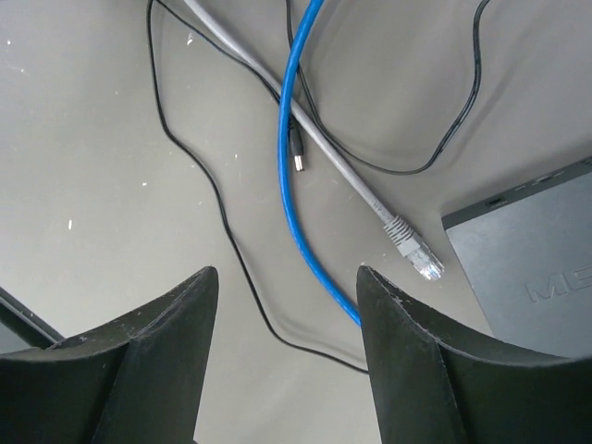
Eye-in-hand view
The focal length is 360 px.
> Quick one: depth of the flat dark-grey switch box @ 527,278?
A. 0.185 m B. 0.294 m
A
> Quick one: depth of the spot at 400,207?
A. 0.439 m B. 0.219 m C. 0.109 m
B
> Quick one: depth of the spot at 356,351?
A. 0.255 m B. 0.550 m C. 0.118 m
A
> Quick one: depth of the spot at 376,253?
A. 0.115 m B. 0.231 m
B
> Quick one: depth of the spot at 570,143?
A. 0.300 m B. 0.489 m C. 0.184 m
C
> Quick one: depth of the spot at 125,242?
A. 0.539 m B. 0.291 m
B
